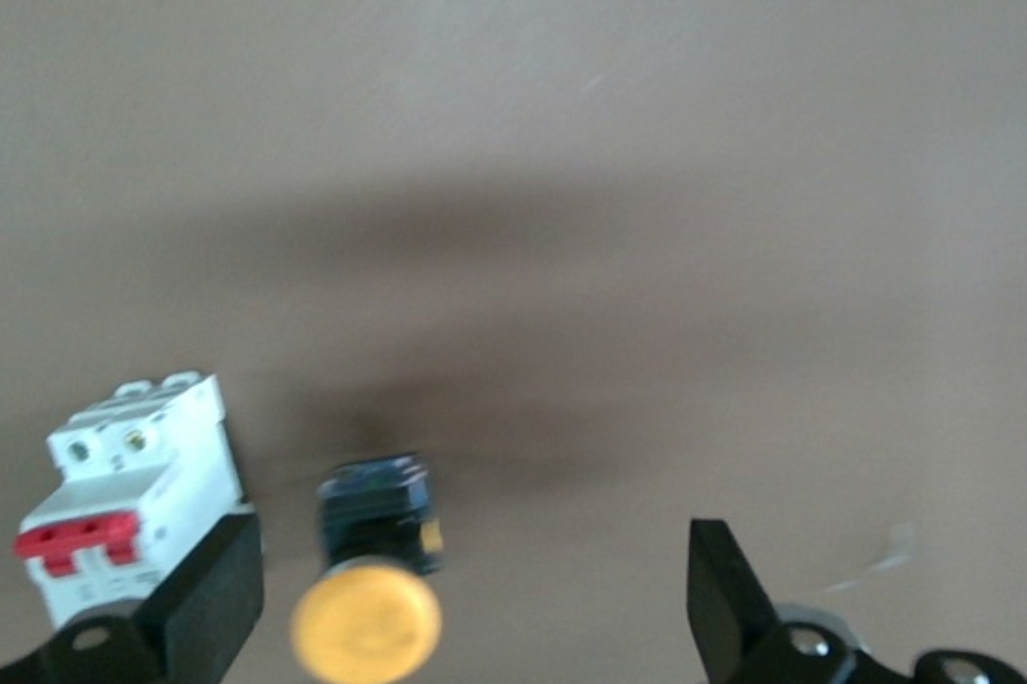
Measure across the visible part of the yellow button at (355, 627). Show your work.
Actual span ≈ 4.1 cm
Edge pixels: (291, 627), (440, 627)
Span in pixels = 440 - 291 = 149 px
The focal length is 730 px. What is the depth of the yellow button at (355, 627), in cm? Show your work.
Distance from the camera = focal length × actual span / span in pixels = 730 × 4.1 / 149 = 20.1 cm
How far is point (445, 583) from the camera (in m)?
0.289
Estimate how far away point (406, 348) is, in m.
0.269
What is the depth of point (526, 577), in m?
0.291
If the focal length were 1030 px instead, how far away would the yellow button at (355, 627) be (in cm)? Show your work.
Distance from the camera = focal length × actual span / span in pixels = 1030 × 4.1 / 149 = 28.3 cm
